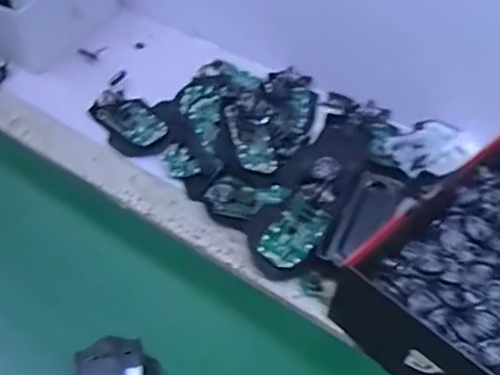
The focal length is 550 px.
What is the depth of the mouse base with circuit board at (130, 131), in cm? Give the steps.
Edge pixels: (94, 103), (147, 155)
Physical size ≈ 9.0 cm
Size in the image = √((147 − 94)² + (155 − 103)²) = 74 px
Depth = focal length × physical size ÷ size in the image = 550 × 9.0 ÷ 74 = 66.9 cm
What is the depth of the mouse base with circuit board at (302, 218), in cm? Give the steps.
Edge pixels: (343, 167), (256, 265)
Physical size ≈ 13.1 cm
Size in the image = √((343 − 256)² + (265 − 167)²) = 131 px
Depth = focal length × physical size ÷ size in the image = 550 × 13.1 ÷ 131 = 55.0 cm
